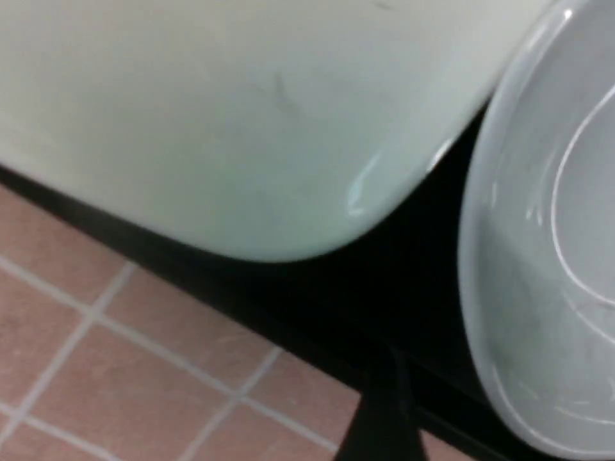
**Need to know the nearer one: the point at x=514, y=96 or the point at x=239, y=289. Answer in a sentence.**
The point at x=514, y=96 is in front.

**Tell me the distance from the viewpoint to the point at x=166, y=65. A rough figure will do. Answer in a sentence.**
It's roughly 13 cm from the lens.

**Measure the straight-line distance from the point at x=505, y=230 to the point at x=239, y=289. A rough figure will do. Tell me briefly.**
Roughly 7 cm in a straight line.

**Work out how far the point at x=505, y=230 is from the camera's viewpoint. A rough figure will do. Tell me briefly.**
15 cm or so.

